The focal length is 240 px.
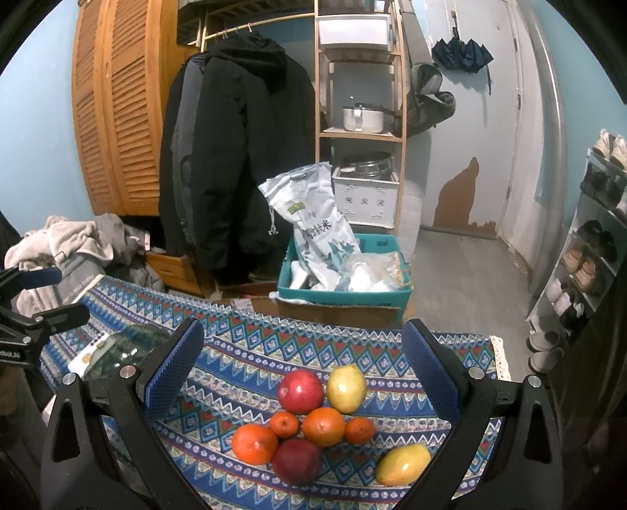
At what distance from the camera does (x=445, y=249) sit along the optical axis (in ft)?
4.493

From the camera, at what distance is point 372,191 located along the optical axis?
74.8cm

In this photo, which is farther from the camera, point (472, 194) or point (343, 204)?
point (472, 194)

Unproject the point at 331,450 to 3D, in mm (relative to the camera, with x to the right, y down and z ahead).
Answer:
(43, 300, 276)

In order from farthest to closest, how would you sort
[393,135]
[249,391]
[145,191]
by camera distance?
[145,191]
[393,135]
[249,391]

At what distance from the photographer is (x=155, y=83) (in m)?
0.556

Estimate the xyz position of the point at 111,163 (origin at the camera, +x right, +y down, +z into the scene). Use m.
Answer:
(-0.868, -0.408, 0.778)

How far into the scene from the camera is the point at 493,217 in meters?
1.372

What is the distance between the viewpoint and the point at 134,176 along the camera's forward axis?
793mm

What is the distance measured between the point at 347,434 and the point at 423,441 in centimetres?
13.2

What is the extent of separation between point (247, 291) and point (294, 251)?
0.321 meters

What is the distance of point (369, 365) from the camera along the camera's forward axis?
39.9cm

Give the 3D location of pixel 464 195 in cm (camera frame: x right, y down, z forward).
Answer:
(112.0, -40.6, 137.0)

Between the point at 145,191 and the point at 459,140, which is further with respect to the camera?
the point at 459,140

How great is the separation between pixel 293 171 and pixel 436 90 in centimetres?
58.7

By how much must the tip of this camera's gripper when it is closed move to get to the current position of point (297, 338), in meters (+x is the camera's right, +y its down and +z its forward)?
(-0.013, 0.127, 0.319)

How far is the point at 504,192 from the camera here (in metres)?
1.248

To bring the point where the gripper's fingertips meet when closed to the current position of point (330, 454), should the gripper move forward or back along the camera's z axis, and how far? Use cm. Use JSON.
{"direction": "forward", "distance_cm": 14.2}

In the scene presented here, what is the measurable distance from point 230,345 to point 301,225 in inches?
13.72

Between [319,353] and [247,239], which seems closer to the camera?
[319,353]

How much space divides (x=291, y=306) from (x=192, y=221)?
15.70 inches

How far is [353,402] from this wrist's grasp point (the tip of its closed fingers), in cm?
26.8

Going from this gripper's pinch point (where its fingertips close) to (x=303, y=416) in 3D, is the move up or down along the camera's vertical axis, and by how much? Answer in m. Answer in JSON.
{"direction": "down", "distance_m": 0.214}

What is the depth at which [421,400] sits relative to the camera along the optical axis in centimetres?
32.8

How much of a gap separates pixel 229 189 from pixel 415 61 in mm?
798

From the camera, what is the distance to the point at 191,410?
305mm

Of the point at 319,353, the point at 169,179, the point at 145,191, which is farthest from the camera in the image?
the point at 145,191
